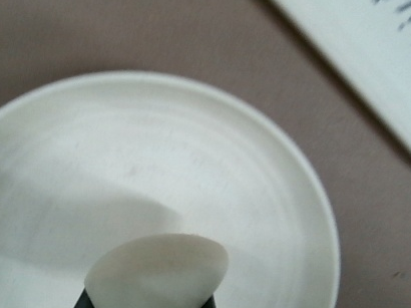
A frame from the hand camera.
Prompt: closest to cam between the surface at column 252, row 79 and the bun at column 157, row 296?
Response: the bun at column 157, row 296

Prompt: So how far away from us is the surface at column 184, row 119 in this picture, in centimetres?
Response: 17.4 centimetres

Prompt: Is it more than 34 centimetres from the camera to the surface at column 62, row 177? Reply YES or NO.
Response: NO

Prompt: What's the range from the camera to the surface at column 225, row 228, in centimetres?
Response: 19.3 centimetres

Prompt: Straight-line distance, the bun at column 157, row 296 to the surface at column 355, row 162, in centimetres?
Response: 12.6 centimetres

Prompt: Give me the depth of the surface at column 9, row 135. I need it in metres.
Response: 0.157 metres

